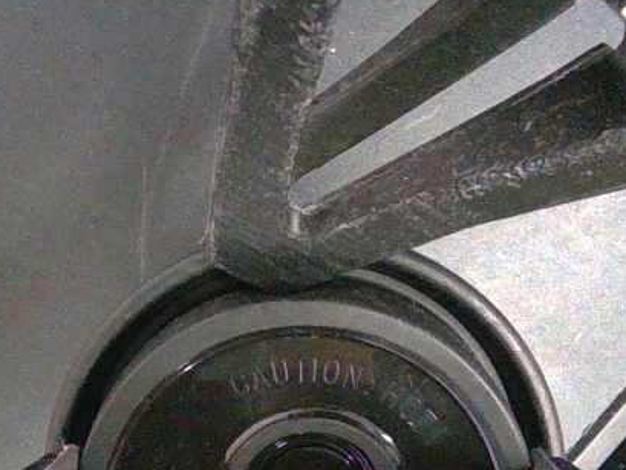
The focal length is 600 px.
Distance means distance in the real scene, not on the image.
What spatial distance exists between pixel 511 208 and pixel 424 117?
5.23 inches

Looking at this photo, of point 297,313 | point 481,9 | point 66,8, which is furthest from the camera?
point 66,8

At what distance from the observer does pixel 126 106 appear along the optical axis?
0.661 ft

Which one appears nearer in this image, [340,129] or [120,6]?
[340,129]

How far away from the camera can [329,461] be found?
3.47 inches

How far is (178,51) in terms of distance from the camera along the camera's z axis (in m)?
0.201

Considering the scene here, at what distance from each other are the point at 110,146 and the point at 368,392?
148 mm

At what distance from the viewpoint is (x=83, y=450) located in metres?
0.094

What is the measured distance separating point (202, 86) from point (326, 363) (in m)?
0.140

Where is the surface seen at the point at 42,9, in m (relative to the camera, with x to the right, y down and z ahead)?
(-0.089, -0.074, 0.200)

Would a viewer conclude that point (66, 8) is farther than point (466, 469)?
Yes

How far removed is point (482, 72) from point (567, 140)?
0.143 meters

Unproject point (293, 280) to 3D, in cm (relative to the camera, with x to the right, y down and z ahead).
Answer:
(-0.3, 0.7, 9.0)

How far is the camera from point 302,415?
0.086 m

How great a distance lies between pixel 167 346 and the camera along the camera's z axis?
0.276ft

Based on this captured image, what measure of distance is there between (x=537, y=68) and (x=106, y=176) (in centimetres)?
14.8

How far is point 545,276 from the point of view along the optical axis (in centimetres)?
20.6

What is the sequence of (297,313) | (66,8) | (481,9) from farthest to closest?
(66,8) → (481,9) → (297,313)

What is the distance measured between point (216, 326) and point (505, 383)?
50mm

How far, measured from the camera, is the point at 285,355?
0.085 meters

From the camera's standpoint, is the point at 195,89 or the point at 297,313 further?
the point at 195,89

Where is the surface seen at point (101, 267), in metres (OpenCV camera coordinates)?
(-0.072, 0.011, 0.203)

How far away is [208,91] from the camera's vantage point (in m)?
0.202
